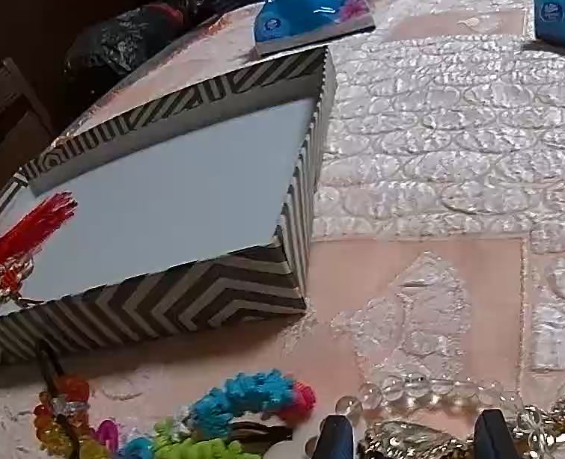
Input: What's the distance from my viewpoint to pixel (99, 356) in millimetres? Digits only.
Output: 207
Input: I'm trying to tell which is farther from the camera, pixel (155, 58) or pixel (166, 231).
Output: pixel (155, 58)
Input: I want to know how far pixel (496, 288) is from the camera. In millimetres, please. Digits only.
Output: 155
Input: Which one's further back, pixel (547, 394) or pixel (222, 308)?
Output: pixel (222, 308)
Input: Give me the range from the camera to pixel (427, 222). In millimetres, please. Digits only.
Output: 196
